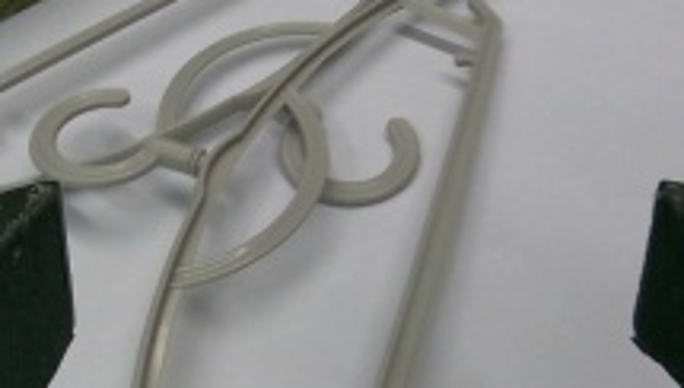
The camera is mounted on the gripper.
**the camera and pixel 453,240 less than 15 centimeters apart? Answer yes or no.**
no

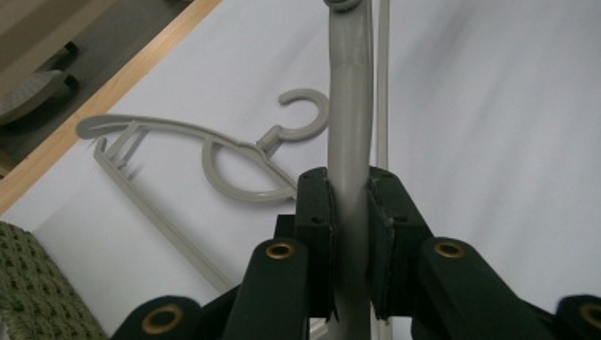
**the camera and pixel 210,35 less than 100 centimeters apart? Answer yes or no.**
yes

